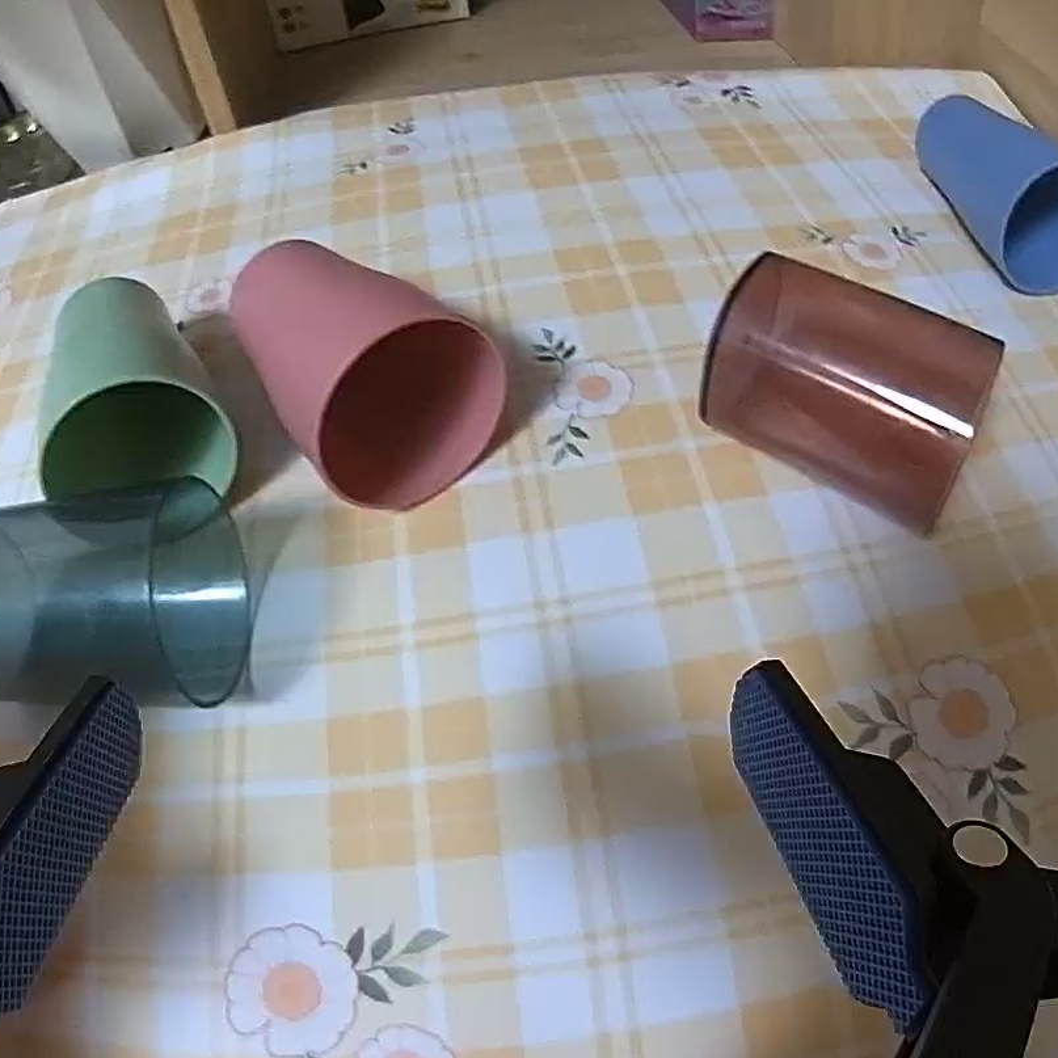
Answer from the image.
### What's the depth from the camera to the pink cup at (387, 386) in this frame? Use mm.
309

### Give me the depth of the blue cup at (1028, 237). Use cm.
31.3

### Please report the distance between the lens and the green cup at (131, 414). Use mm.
319

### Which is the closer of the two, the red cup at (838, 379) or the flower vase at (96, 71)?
red cup

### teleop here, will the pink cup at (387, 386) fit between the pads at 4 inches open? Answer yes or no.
yes

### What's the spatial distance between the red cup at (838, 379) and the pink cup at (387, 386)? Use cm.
16.4

